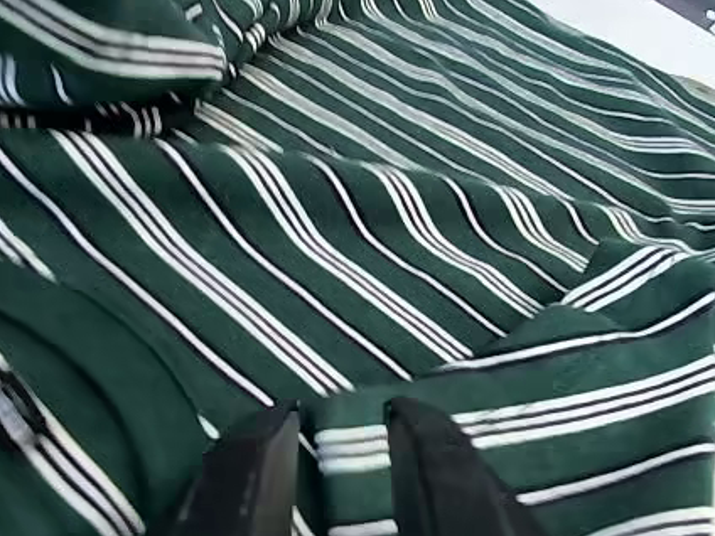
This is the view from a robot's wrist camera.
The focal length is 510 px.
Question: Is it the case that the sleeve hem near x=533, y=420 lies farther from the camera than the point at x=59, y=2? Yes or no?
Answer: No

